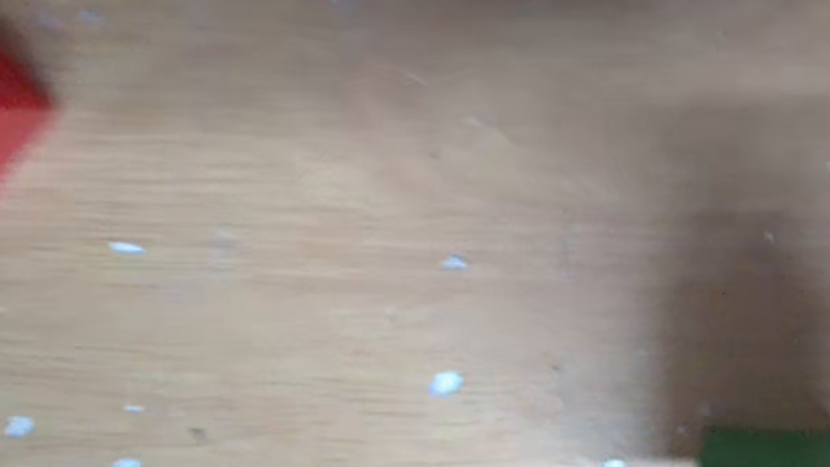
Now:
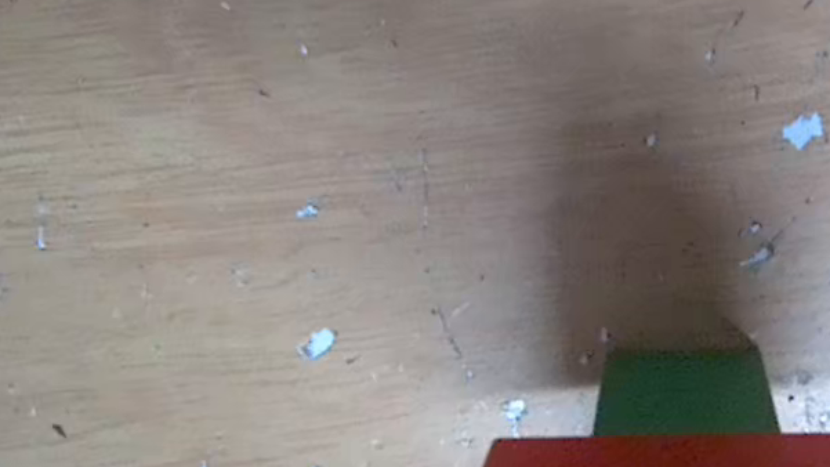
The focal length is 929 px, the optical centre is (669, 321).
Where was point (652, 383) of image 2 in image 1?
[748, 454]
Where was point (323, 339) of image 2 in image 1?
[449, 380]
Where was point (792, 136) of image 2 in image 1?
out of view
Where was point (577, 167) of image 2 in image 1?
[700, 252]
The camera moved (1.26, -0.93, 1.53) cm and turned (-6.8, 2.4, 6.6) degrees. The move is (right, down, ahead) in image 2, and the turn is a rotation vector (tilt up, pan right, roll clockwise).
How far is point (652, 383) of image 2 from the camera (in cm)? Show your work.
Match in image 1: (748, 454)
Lens distortion: small, but non-square pixels can throw off triangulation
Estimated depth ≈ 17.4 cm
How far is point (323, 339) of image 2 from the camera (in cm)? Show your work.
Match in image 1: (449, 380)
Lens distortion: small
Without the rotation = (449, 380) rotated by (6.8, -2.4, -6.6) degrees = (410, 297)
Parallax in x = 410 - 323 = 87 px
Pixels from centre = 410 - 669 = -259 px
Depth = (focal length · move right - pixels from centre · move ahead) / parallax = (929 · 1.26 - (-259) · 1.53) / 87 = (1170.54 - (-396.27)) / 87 = 1566.81 / 87 = 18.0 cm
